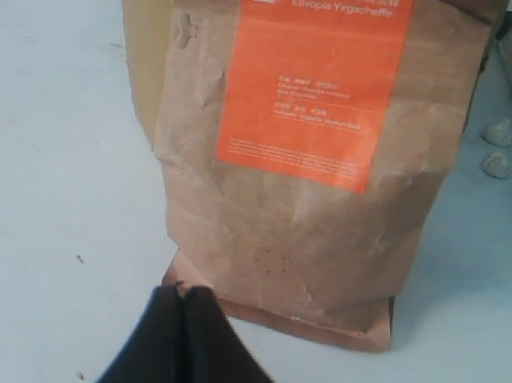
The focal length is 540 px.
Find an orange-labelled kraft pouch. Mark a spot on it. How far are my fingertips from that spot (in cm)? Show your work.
Where the fingertips would meet: pixel (182, 325), depth ≈ 12.0 cm
Orange-labelled kraft pouch: pixel (310, 148), depth ≈ 24.8 cm
Ahead = object depth - fingertip depth = 24.8 - 12.0 = 12.8 cm
Right of the fingertips ≈ 6.0 cm
Down from the fingertips ≈ -4.6 cm
Straight-line distance = √(ahead² + right² + down²) = √(12.8² + 6.0² + (-4.6)²) = 14.9 cm
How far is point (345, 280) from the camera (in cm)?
26.2
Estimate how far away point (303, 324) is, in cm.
29.1
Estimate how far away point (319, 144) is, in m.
0.246
